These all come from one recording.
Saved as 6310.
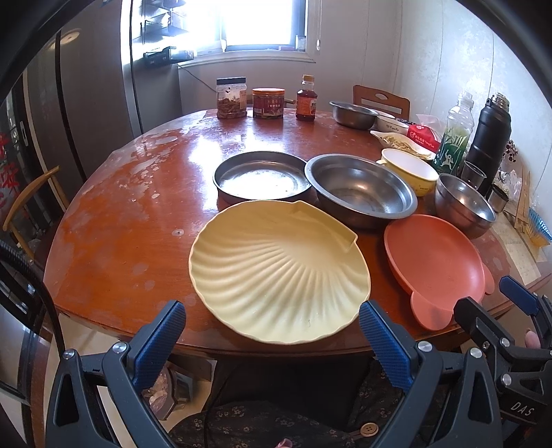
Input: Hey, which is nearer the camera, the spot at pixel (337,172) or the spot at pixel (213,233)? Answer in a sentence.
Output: For the spot at pixel (337,172) versus the spot at pixel (213,233), closer to the camera is the spot at pixel (213,233).
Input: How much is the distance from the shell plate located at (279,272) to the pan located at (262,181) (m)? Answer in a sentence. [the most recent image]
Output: The pan located at (262,181) lies at a distance from the shell plate located at (279,272) of about 0.160 m.
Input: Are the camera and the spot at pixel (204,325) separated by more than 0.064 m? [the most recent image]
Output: Yes
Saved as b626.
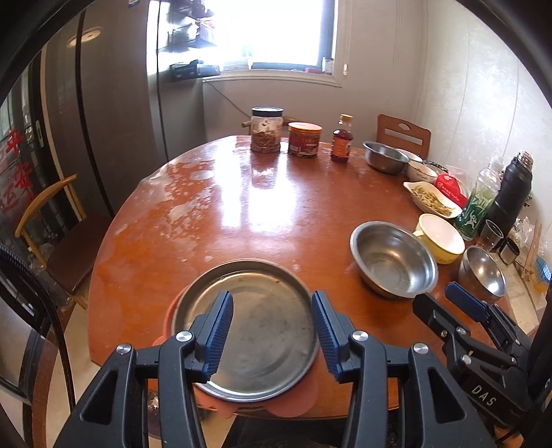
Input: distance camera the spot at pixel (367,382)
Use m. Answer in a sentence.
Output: From the lens, the spot at pixel (367,382) is about 0.053 m away.
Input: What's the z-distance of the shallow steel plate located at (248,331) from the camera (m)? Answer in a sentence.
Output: The estimated depth of the shallow steel plate located at (248,331) from the camera is 0.189 m.
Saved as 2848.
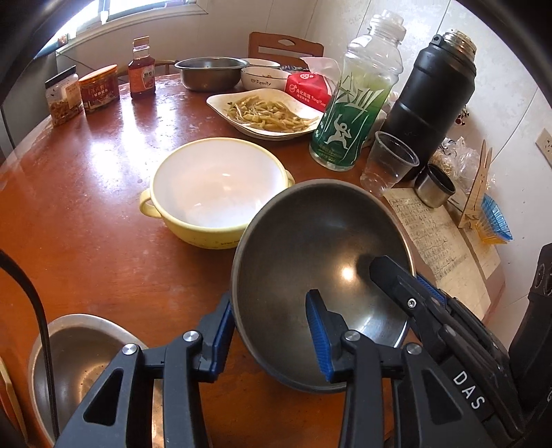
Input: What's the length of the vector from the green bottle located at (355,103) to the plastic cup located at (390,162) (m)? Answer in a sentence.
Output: A straight line from the green bottle located at (355,103) to the plastic cup located at (390,162) would be 0.079 m long.
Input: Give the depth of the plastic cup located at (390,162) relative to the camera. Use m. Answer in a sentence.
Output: The plastic cup located at (390,162) is at a depth of 0.211 m.
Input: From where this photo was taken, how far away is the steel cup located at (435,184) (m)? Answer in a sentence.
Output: The estimated depth of the steel cup located at (435,184) from the camera is 0.250 m.
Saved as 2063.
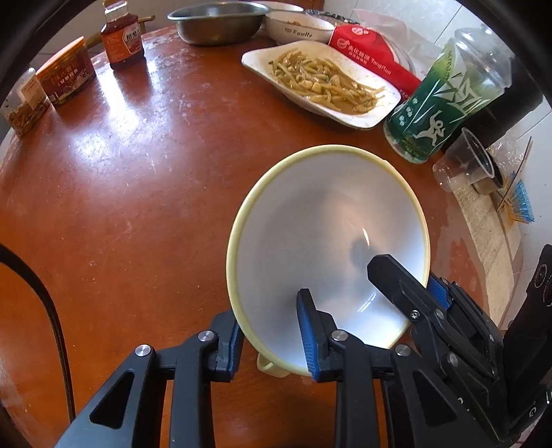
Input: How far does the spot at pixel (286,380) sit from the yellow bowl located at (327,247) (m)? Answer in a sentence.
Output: As the crow flies, the yellow bowl located at (327,247) to the spot at pixel (286,380) is 0.096 m.
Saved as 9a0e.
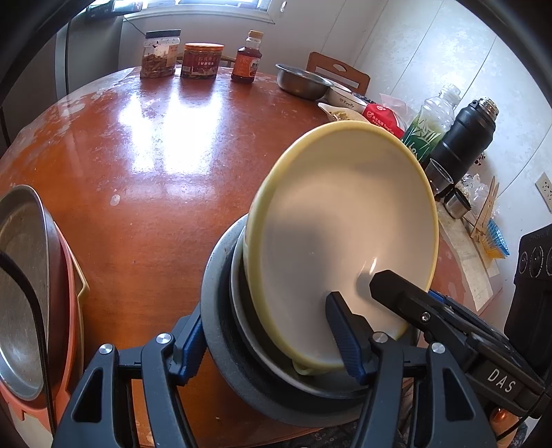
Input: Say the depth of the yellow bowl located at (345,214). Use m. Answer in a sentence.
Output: Along the camera's viewing axis, the yellow bowl located at (345,214) is 0.115 m out.
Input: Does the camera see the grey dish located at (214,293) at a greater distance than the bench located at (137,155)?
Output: No
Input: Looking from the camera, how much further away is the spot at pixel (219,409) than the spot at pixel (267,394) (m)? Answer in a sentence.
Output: Subtracting the depth of the spot at pixel (267,394) from that of the spot at pixel (219,409) gives 0.023 m.
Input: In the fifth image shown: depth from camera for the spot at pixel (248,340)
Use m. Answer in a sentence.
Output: The distance from the camera to the spot at pixel (248,340) is 0.081 m.
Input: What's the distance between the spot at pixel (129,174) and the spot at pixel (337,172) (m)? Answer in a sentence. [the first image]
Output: The distance from the spot at pixel (129,174) to the spot at pixel (337,172) is 0.369 m.
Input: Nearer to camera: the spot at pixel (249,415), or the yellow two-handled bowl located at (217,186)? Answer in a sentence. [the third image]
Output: Looking at the spot at pixel (249,415) and the yellow two-handled bowl located at (217,186), the camera sits closer to the spot at pixel (249,415).
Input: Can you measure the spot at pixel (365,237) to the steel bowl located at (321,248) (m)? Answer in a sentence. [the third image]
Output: Measured point to point, the spot at pixel (365,237) and the steel bowl located at (321,248) are 0.033 m apart.
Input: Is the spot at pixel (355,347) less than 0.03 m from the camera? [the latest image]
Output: No
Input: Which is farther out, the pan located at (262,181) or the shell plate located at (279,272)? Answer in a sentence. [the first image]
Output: Of the pan located at (262,181) and the shell plate located at (279,272), the camera is farther from the pan.
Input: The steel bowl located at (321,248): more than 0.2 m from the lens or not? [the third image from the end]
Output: No
